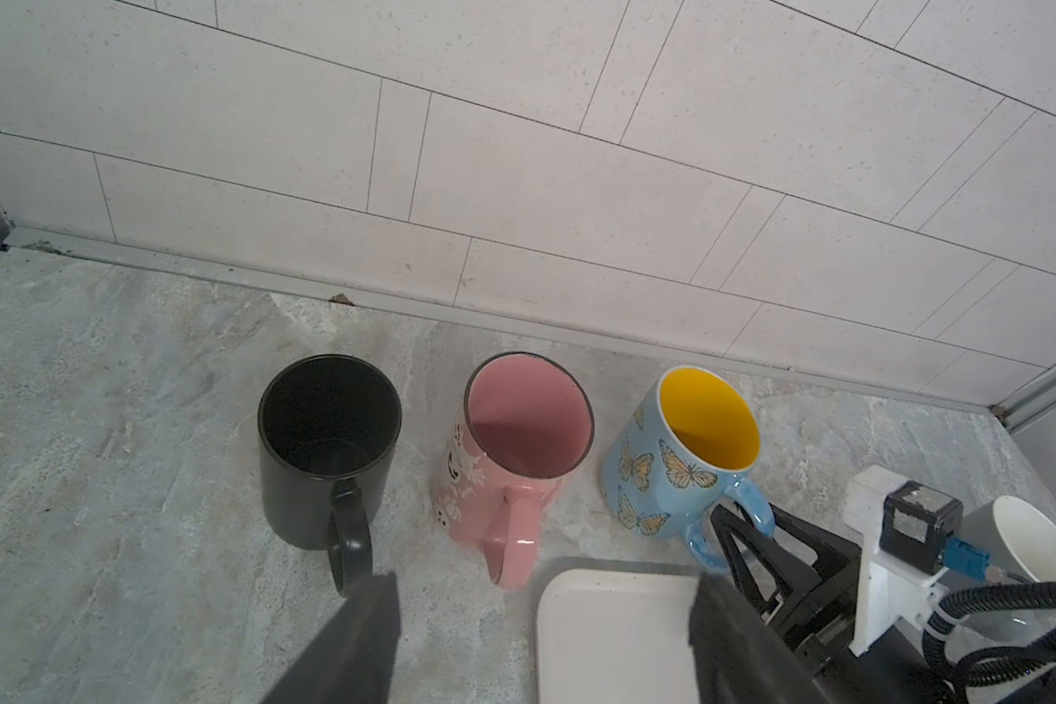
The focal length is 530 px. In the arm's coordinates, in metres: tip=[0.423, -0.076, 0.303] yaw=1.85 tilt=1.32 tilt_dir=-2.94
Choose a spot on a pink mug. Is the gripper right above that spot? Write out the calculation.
Pink mug: at (524, 430)
Where the gripper would land: below the image
Gap right in the image ≈ 0.061 m
Gap up in the image ≈ 0.194 m
Image right, in the arm's axes = (cos(yaw), sin(yaw)) = (cos(1.85), sin(1.85)) = (-0.276, 0.961)
Image up, in the arm's axes = (-sin(yaw), cos(yaw)) = (-0.961, -0.276)
Move = gap right × image right + gap up × image up = 0.061 × (-0.276, 0.961) + 0.194 × (-0.961, -0.276) = (-0.203, 0.005) m
Target = tip + move = (0.423, -0.076) + (-0.203, 0.005) = (0.220, -0.071) m
Length of the move = √((-0.203)² + 0.005²) = 0.203 m
Lined up (within 0.02 m)? 0.203 ≥ 0.02, so no
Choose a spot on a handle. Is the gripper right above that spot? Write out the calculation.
Handle: at (508, 543)
Where the gripper would land: below the image
Gap right in the image ≈ 0.043 m
Gap up in the image ≈ 0.097 m
Image right, in the arm's axes = (cos(yaw), sin(yaw)) = (cos(1.85), sin(1.85)) = (-0.276, 0.961)
Image up, in the arm's axes = (-sin(yaw), cos(yaw)) = (-0.961, -0.276)
Move = gap right × image right + gap up × image up = 0.043 × (-0.276, 0.961) + 0.097 × (-0.961, -0.276) = (-0.105, 0.015) m
Target = tip + move = (0.423, -0.076) + (-0.105, 0.015) = (0.318, -0.061) m
Length of the move = √((-0.105)² + 0.015²) = 0.106 m
Lined up (within 0.02 m)? 0.106 ≥ 0.02, so no
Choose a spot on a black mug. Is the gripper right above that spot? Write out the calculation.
Black mug: at (328, 414)
Where the gripper would land: below the image
Gap right in the image ≈ -0.074 m
Gap up in the image ≈ 0.187 m
Image right, in the arm's axes = (cos(yaw), sin(yaw)) = (cos(1.85), sin(1.85)) = (-0.276, 0.961)
Image up, in the arm's axes = (-sin(yaw), cos(yaw)) = (-0.961, -0.276)
Move = gap right × image right + gap up × image up = -0.074 × (-0.276, 0.961) + 0.187 × (-0.961, -0.276) = (-0.159, -0.123) m
Target = tip + move = (0.423, -0.076) + (-0.159, -0.123) = (0.264, -0.199) m
Length of the move = √((-0.159)² + (-0.123)²) = 0.201 m
Lined up (within 0.02 m)? 0.201 ≥ 0.02, so no
